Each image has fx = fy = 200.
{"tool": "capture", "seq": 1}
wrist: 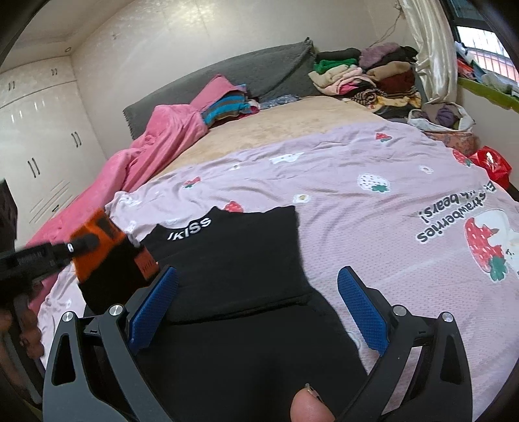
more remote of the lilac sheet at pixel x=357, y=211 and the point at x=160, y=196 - The point at x=160, y=196.
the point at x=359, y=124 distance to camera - 23.2 inches.
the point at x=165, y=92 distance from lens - 65.5 inches.
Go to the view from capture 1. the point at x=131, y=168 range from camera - 34.3 inches.
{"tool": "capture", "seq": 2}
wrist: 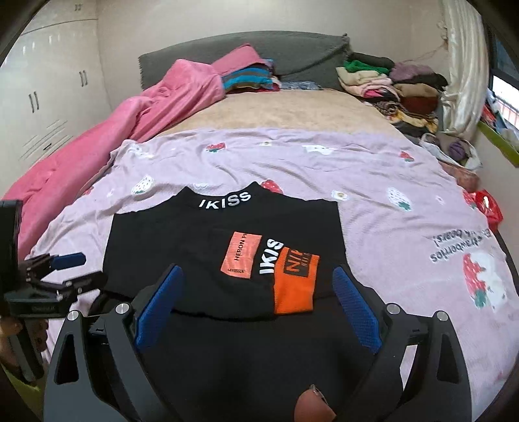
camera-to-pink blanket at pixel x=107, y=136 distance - 21.5 inches.
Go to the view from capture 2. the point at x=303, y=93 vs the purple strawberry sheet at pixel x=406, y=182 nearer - The purple strawberry sheet at pixel x=406, y=182.
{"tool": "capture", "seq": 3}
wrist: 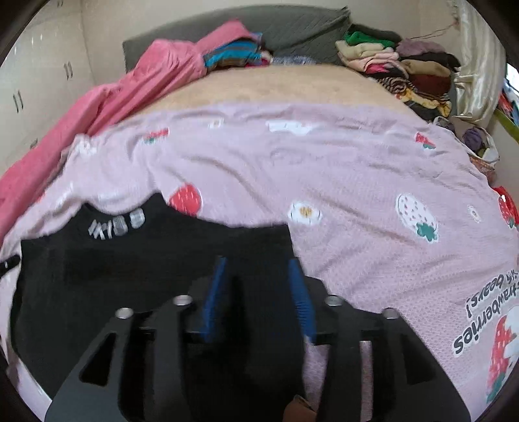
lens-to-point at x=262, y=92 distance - 23.1 inches.
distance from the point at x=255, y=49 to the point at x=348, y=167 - 54.1 inches.
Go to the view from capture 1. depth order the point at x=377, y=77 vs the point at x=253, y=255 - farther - The point at x=377, y=77.
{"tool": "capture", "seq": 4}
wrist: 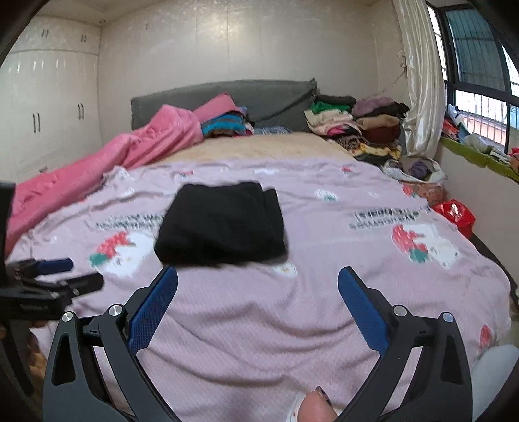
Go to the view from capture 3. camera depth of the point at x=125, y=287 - 5.3 inches.
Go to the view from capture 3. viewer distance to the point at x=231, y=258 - 6.0 inches.
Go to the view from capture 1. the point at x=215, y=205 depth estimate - 16.7 inches.
